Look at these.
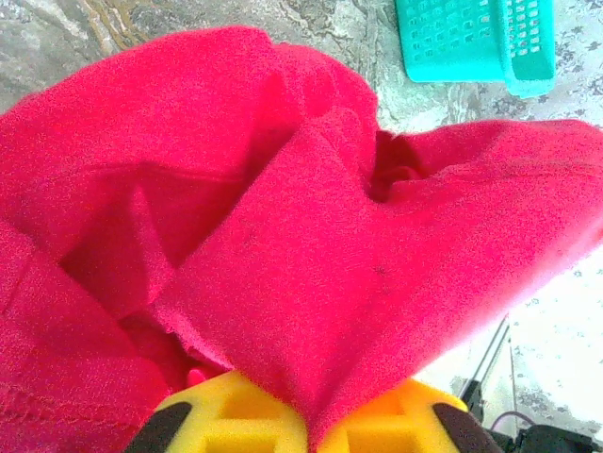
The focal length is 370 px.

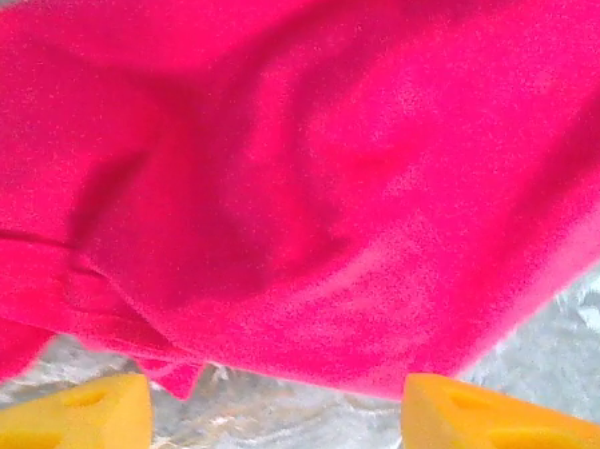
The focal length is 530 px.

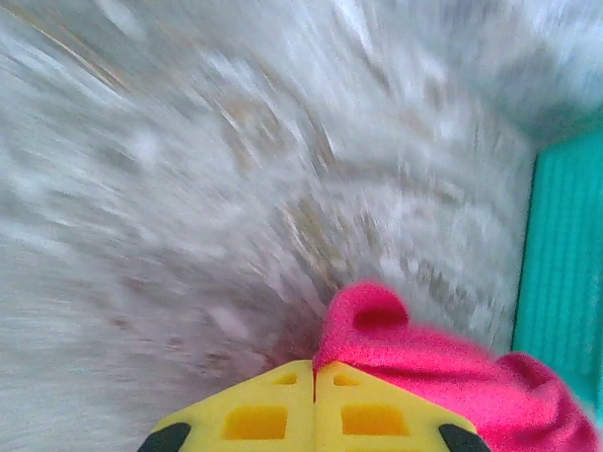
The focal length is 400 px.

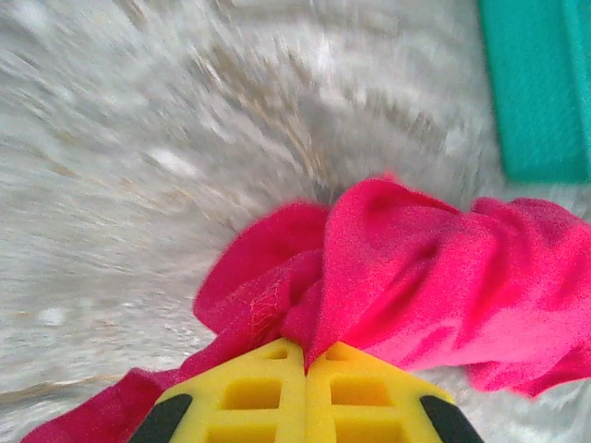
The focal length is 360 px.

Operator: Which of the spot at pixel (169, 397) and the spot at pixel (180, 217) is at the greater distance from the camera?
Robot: The spot at pixel (180, 217).
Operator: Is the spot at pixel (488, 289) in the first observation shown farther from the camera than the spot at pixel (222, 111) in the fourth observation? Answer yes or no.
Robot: No.
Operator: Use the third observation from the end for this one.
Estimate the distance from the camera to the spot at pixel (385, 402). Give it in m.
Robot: Approx. 0.316 m.
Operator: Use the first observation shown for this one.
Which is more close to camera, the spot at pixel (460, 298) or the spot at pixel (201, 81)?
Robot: The spot at pixel (460, 298).
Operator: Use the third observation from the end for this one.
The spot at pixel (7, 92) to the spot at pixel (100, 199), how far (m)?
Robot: Approx. 0.062 m.
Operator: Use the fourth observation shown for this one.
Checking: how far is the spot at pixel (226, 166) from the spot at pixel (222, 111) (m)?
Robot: Approx. 0.041 m.
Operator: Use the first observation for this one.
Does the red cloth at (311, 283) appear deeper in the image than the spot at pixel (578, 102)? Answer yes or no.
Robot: No.
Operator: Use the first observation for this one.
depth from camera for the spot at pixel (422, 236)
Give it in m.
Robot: Approx. 0.093 m.
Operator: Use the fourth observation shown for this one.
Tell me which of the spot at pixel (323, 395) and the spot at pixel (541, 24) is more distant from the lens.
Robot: The spot at pixel (541, 24).
